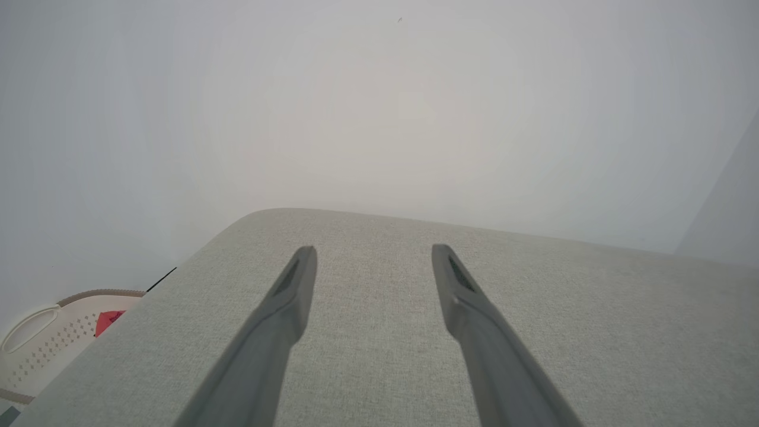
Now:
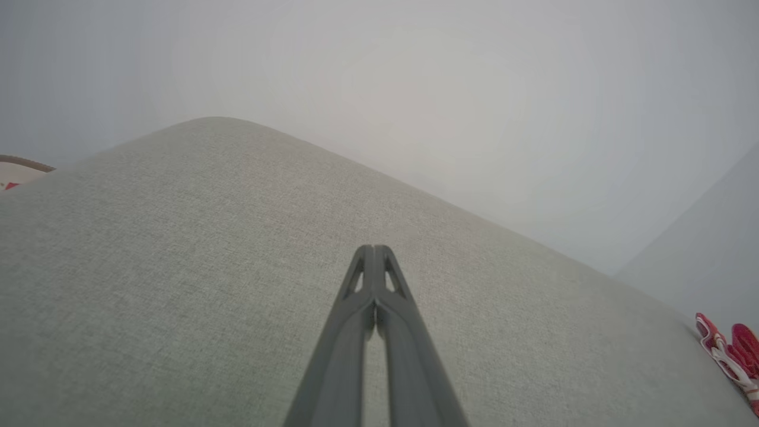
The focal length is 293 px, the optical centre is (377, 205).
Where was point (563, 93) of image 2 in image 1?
[558, 90]
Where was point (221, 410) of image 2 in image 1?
out of view
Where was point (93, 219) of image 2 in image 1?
[183, 335]
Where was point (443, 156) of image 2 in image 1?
[463, 181]
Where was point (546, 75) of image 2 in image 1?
[535, 79]
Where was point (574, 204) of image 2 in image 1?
[612, 187]
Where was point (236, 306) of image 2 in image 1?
[310, 383]
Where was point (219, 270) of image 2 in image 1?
[289, 353]
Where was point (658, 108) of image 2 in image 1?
[661, 72]
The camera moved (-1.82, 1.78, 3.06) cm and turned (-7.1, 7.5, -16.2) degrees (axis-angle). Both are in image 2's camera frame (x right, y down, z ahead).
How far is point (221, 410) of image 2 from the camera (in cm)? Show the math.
Match in image 1: out of view, so can't triangulate
Depth by eye ~ 15.2 cm
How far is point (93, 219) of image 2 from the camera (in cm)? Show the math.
Match in image 1: (183, 335)
Lens distortion: too large to triangulate
Depth by eye ~ 20.8 cm
